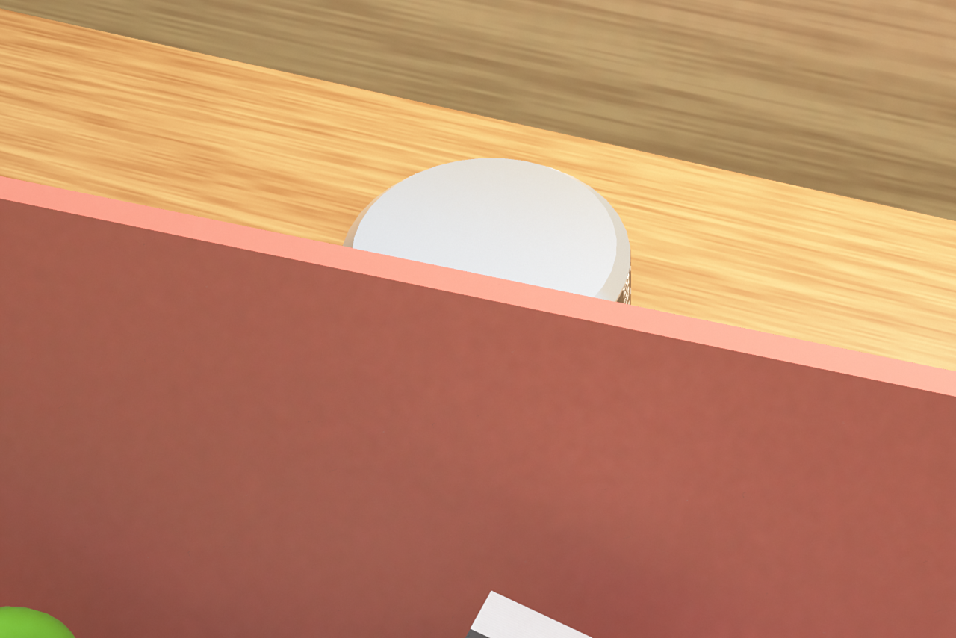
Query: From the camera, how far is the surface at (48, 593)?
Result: 50.7 centimeters
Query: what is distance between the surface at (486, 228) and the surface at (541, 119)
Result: 21.9 centimeters
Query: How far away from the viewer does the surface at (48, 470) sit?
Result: 47.3 centimeters
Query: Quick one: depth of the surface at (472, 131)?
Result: 75.8 centimeters
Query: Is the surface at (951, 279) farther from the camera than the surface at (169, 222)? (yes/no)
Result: yes
